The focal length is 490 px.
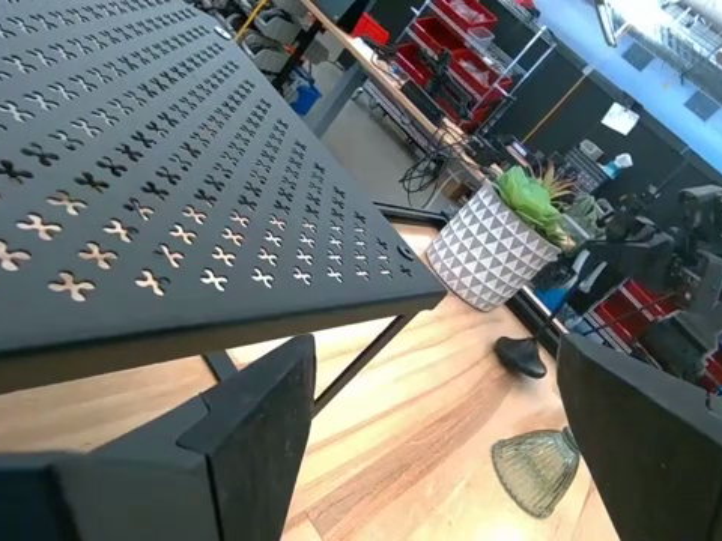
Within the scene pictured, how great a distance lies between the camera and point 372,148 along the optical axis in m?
4.150

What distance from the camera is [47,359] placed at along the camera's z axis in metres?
0.084

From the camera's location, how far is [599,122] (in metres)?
4.341

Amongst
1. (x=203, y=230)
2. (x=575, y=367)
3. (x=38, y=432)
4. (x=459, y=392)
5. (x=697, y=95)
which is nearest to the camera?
(x=575, y=367)

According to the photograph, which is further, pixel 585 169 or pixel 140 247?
pixel 585 169

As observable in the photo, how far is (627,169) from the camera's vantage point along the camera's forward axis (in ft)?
13.843

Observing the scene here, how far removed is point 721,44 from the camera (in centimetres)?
378.3

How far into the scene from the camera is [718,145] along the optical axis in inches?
153.16

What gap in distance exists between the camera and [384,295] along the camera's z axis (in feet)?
0.568

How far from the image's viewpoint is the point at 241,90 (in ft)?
0.753

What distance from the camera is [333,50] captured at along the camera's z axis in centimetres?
321.2

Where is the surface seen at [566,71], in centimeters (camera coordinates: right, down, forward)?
(194.9, -189.1, 448.2)

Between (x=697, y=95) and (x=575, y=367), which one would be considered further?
(x=697, y=95)

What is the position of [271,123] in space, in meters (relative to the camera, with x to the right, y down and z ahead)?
(-0.040, -0.066, 0.225)

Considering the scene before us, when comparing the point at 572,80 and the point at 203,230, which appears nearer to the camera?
the point at 203,230

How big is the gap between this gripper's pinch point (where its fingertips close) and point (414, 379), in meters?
0.314

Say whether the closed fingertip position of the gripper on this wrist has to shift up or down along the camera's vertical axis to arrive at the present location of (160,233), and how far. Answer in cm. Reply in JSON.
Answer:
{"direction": "up", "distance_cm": 2.9}

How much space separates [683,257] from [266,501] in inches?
20.75

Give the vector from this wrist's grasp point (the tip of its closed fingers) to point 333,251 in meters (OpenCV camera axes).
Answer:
(-0.028, -0.027, 0.063)

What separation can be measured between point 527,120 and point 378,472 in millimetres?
4945

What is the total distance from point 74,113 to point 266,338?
78mm

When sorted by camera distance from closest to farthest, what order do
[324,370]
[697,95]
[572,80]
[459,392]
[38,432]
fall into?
[38,432] < [324,370] < [459,392] < [697,95] < [572,80]

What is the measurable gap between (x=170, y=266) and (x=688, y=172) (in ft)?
16.120

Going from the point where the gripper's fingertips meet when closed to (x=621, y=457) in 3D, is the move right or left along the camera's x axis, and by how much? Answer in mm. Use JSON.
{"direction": "right", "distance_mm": 26}

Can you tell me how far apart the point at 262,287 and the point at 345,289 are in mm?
35

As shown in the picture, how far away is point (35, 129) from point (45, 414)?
0.467 feet

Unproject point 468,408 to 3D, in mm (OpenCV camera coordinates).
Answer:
(98, 125, 434)
